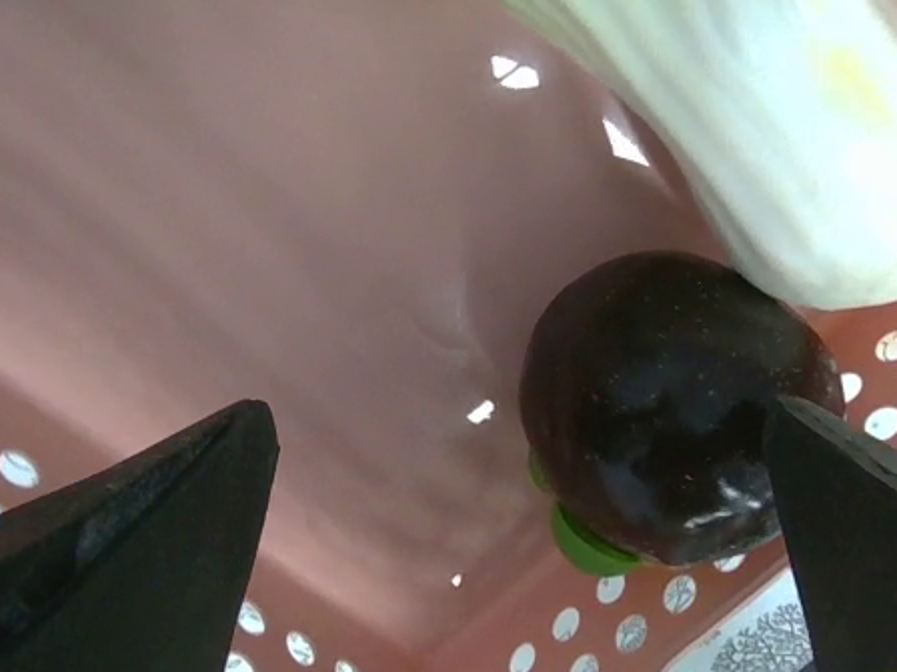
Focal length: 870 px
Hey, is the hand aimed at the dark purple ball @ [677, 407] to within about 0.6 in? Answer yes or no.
no
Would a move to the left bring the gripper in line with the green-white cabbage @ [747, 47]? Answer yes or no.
no
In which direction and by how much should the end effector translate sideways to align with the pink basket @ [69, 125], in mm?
88 mm to the left
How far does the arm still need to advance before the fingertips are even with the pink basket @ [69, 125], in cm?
5 cm
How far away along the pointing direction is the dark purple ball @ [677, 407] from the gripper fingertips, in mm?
6 mm
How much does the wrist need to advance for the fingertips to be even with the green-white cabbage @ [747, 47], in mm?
32 mm
